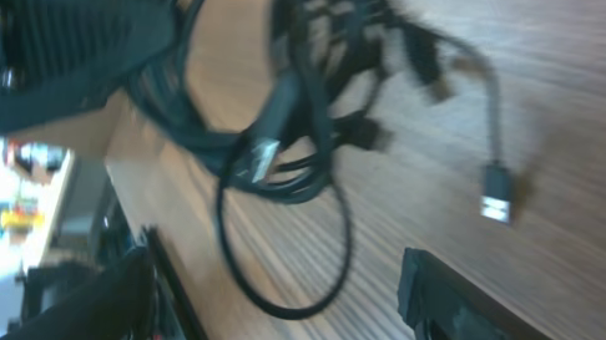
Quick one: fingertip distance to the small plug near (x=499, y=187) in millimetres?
About 168 millimetres.

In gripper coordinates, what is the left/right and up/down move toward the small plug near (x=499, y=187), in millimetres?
116 millimetres right, 52 millimetres down.

